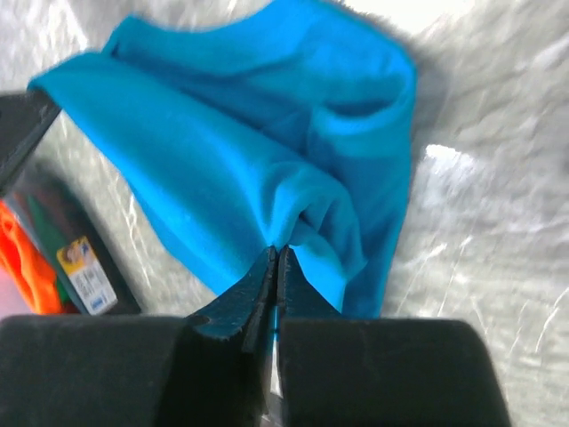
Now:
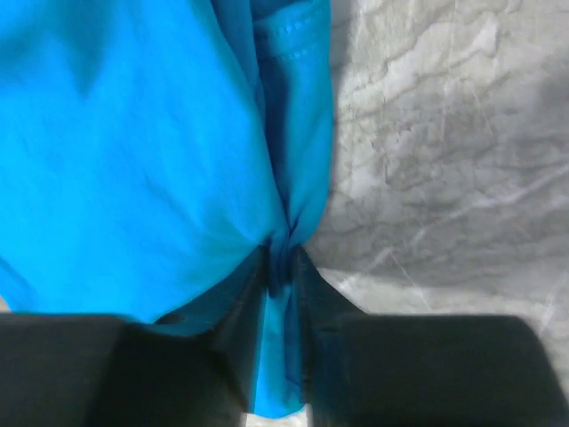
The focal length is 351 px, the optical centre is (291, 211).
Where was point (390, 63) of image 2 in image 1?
[461, 129]
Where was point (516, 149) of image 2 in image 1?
[541, 198]
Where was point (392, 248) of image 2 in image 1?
[446, 246]
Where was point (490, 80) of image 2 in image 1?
[528, 152]
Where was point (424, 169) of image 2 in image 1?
[475, 199]
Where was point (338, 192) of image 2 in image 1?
[413, 203]
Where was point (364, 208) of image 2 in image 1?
[430, 216]
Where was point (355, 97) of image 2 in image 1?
[434, 145]
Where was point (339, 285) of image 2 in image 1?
[404, 264]
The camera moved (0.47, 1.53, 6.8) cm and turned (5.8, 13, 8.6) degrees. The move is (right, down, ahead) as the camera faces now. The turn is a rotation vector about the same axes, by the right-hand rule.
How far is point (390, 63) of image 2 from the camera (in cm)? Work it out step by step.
Same point in image 1: (461, 129)
Lens distortion: small
Corrected for the turn = (461, 129) rotated by (-5.8, -13, -8.6) degrees = (359, 154)
Shift in y = 154 - 63 = 91 px
Pixels from centre = 154 - 211 = -57 px
Depth = (focal length · move down - pixels from centre · move ahead) / shift = (351 · 1.53 - (-57) · 6.8) / 91 = (537.03 - (-387.6)) / 91 = 924.63 / 91 = 10.2 cm
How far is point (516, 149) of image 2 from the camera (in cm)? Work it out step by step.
Same point in image 1: (541, 198)
Lens distortion: small
Corrected for the turn = (541, 198) rotated by (-5.8, -13, -8.6) degrees = (434, 206)
Shift in x = 434 - 516 = -82 px
Pixels from centre = 434 - 291 = 143 px
Depth = (focal length · move right - pixels from centre · move ahead) / shift = (351 · 0.47 - 143 · 6.8) / (-82) = (164.97 - 972.4) / (-82) = -807.43 / (-82) = 9.8 cm
